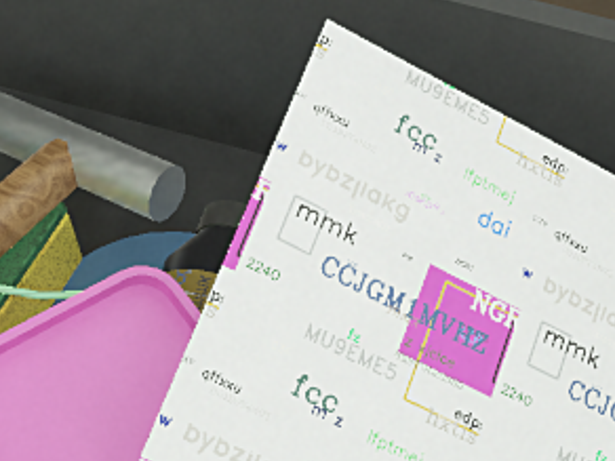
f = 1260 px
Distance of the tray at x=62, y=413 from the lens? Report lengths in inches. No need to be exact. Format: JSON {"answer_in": 18}
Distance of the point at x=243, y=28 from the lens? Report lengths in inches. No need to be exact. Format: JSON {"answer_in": 22}
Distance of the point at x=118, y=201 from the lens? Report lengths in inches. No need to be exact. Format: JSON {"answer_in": 22}
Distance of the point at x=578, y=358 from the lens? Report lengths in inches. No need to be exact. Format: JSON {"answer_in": 18}
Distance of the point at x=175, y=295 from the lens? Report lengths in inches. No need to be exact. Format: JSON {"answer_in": 19}
